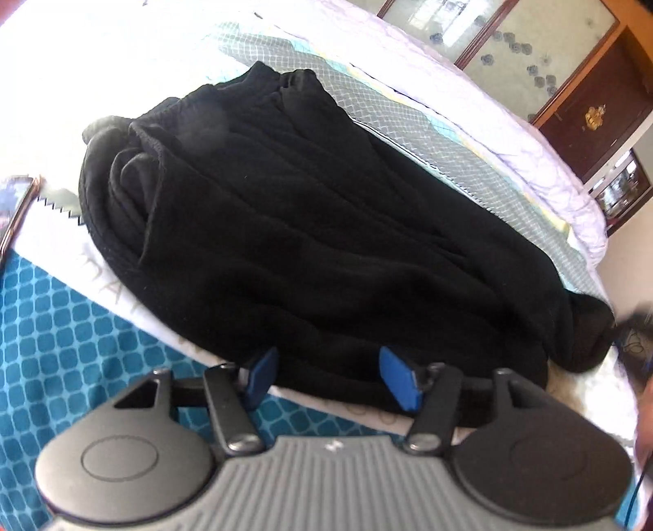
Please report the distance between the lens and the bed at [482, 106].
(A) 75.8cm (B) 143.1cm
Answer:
(A) 75.8cm
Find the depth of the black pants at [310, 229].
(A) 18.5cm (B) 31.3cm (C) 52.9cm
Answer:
(A) 18.5cm
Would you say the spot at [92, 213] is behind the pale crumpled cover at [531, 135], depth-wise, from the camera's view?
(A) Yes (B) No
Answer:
(B) No
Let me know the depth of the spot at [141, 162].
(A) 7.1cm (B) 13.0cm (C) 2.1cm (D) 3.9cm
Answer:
(B) 13.0cm
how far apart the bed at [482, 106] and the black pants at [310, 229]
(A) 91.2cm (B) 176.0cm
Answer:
(A) 91.2cm
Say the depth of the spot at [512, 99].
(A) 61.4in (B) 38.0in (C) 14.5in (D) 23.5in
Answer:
(A) 61.4in
